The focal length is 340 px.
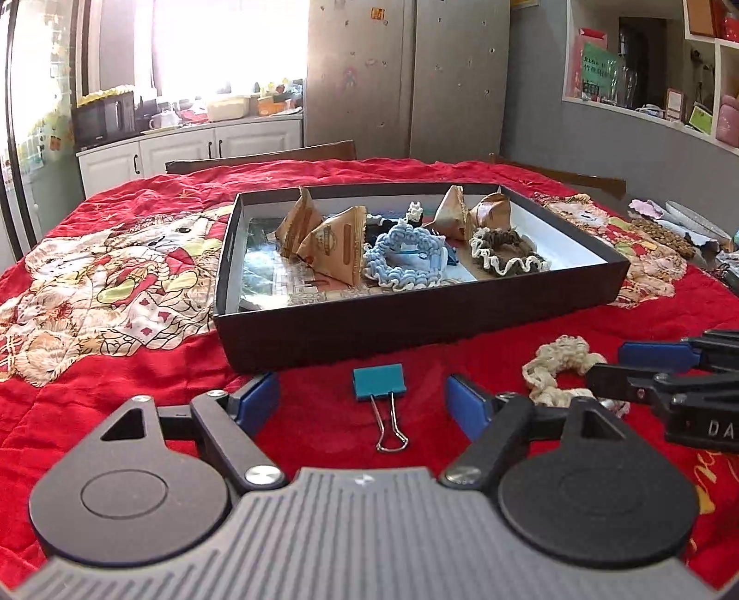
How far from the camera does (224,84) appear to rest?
5.652 feet

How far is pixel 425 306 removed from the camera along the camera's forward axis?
0.187m

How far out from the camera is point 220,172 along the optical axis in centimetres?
54.1

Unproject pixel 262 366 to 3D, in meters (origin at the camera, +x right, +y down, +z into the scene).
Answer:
(-0.057, 0.040, 0.180)

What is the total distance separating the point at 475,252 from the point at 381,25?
133.7cm

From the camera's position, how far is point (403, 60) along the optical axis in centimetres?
119.4

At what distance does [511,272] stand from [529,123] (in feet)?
4.694

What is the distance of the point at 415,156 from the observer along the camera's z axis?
1.430 m

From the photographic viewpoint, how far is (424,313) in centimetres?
19.0

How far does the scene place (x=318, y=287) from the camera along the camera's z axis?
0.248 m

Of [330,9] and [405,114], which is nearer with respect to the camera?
[330,9]

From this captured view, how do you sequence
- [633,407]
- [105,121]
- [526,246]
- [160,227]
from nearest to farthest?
[633,407] → [526,246] → [160,227] → [105,121]

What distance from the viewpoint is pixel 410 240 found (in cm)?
26.5

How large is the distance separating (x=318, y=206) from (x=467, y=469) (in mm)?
330

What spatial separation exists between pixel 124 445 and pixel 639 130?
130.9 centimetres

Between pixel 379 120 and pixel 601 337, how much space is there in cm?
135.7

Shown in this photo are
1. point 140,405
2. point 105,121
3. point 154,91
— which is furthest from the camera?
point 154,91

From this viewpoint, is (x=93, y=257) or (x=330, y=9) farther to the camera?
(x=330, y=9)

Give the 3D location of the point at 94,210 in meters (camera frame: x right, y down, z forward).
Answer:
(-0.442, -0.136, 0.421)

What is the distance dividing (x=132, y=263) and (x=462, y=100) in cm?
149.2

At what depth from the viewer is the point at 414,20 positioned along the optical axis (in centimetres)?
109.6

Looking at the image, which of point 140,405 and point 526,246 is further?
point 526,246

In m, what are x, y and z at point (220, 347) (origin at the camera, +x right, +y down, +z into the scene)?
(-0.090, 0.034, 0.198)
